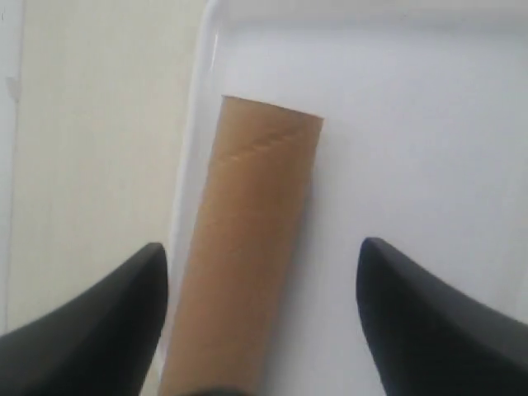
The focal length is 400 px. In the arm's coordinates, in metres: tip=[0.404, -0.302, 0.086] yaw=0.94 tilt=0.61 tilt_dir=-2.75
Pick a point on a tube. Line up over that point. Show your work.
Tube: pixel (247, 247)
Where the gripper would land: (365, 234)
Error right in the picture ≈ -0.029 m
Error up in the picture ≈ 0.002 m
Picture right, in the arm's axes = (cos(yaw), sin(yaw)) = (cos(0.94), sin(0.94)) = (0.590, 0.808)
Picture up, in the arm's axes = (-sin(yaw), cos(yaw)) = (-0.808, 0.590)
Move = error right × picture right + error up × picture up = -0.029 × (0.590, 0.808) + 0.002 × (-0.808, 0.590) = (-0.019, -0.022) m
Goal = tip + move = (0.404, -0.302) + (-0.019, -0.022) = (0.385, -0.324) m
Distance to move = √((-0.019)² + (-0.022)²) = 0.029 m
Lined up to begin with (within 0.02 m)? 0.029 ≥ 0.02, so no
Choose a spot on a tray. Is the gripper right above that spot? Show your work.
Tray: pixel (397, 124)
Where the gripper would land: (365, 234)
Error right in the picture ≈ 0.013 m
Error up in the picture ≈ 0.054 m
Picture right, in the arm's axes = (cos(yaw), sin(yaw)) = (cos(0.94), sin(0.94)) = (0.590, 0.808)
Picture up, in the arm's axes = (-sin(yaw), cos(yaw)) = (-0.808, 0.590)
Move = error right × picture right + error up × picture up = 0.013 × (0.590, 0.808) + 0.054 × (-0.808, 0.590) = (-0.036, 0.042) m
Goal = tip + move = (0.404, -0.302) + (-0.036, 0.042) = (0.368, -0.260) m
Distance to move = √((-0.036)² + 0.042²) = 0.055 m
Lined up (within 0.02 m)? 0.055 ≥ 0.02, so no
